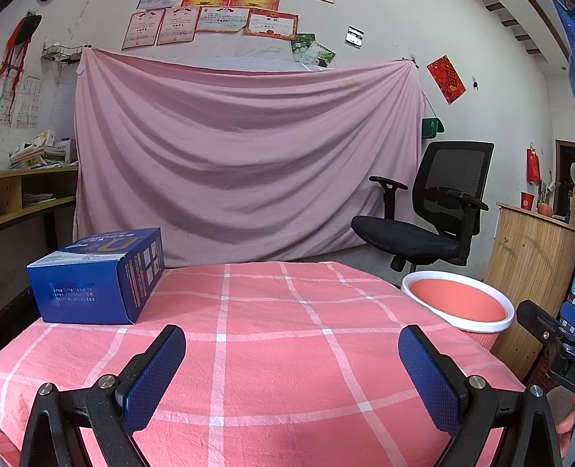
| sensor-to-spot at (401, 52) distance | 48 inches. |
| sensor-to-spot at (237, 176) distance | 44 inches. |
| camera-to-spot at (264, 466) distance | 4 inches. |
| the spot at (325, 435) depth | 5 inches. |
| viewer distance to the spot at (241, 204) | 46 inches. |
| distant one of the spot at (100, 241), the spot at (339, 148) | The spot at (339, 148). |
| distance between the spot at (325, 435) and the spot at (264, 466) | 2 inches. |
